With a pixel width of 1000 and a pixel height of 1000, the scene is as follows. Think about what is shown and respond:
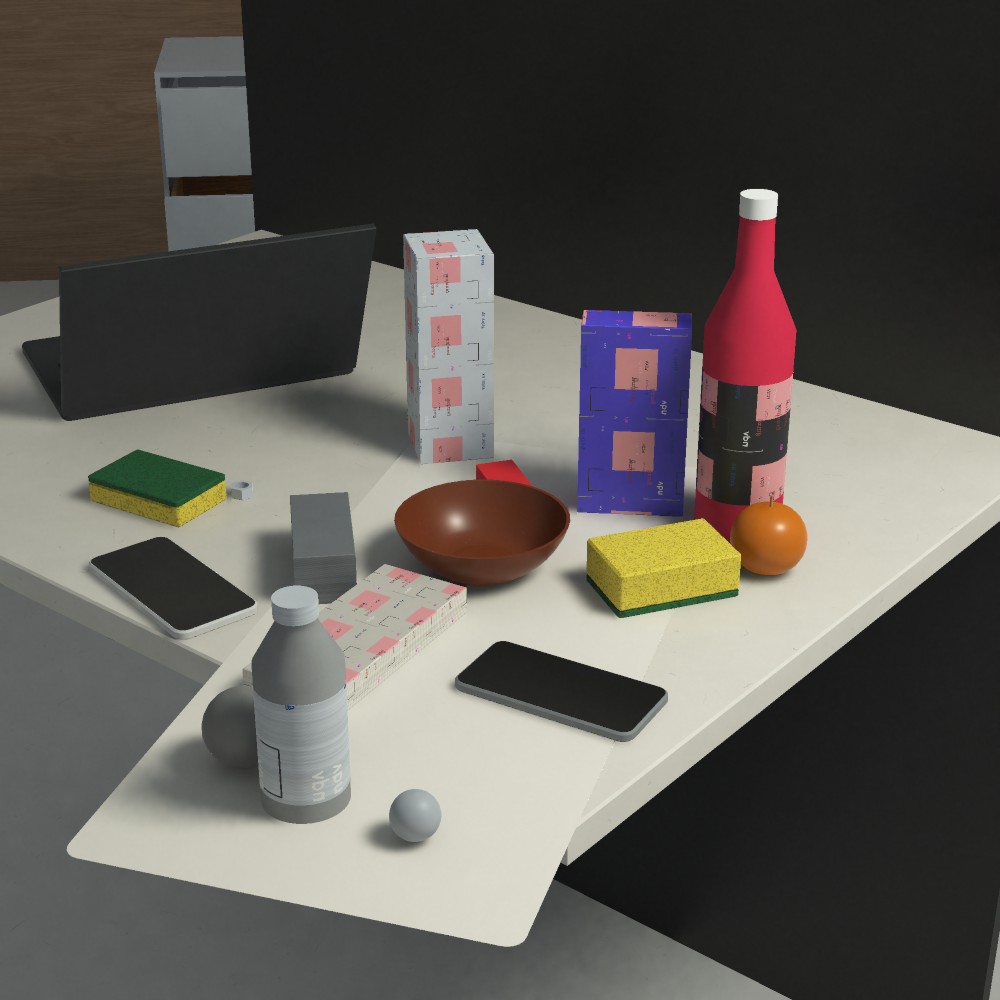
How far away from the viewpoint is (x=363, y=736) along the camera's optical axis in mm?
1294

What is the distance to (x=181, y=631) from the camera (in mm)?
1412

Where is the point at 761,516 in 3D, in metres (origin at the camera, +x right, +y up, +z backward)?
(0.215, -0.014, -1.483)

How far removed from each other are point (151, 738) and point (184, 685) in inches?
5.95

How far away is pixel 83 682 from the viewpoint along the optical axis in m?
2.862

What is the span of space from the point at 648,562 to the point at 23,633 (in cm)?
180.7

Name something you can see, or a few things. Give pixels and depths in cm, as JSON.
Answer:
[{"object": "nut", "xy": [242, 490], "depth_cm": 163.1}, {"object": "sponge", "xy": [662, 567], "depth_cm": 143.9}]

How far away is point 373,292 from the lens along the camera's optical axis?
83.84 inches

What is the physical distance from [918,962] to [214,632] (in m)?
1.037

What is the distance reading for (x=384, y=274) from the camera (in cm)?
218.7

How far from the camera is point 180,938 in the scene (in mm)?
2313

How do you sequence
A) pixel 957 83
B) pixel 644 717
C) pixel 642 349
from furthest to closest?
pixel 957 83
pixel 642 349
pixel 644 717

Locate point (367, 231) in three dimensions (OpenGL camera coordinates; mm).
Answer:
(-129, 262, -1761)

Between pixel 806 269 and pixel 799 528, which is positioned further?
pixel 806 269

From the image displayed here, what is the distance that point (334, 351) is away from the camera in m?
1.869

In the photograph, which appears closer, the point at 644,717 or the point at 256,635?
the point at 644,717

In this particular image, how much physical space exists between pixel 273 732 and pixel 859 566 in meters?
0.578

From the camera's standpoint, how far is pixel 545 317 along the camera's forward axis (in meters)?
2.055
